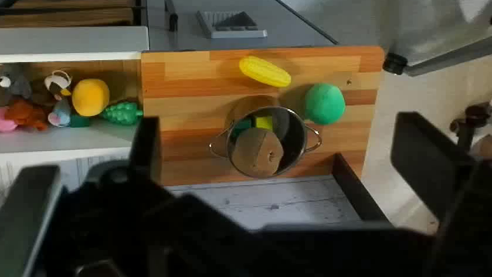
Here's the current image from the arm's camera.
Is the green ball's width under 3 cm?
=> no
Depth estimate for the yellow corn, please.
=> 65.2 cm
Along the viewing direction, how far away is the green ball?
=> 68.1 cm
